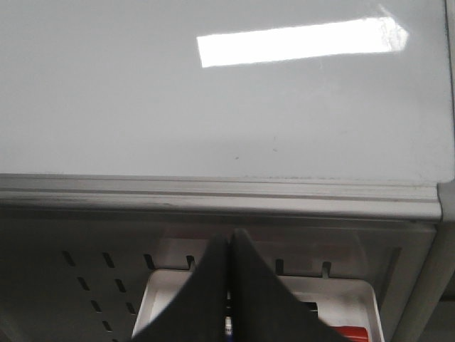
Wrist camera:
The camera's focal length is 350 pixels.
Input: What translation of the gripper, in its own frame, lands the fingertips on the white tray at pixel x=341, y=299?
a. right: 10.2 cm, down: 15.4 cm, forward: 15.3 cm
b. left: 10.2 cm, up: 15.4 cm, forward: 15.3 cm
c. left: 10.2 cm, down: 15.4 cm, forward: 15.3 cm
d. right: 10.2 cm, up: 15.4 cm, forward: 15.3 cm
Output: a
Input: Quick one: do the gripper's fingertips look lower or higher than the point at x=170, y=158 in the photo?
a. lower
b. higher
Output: a
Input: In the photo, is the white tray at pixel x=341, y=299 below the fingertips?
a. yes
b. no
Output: a
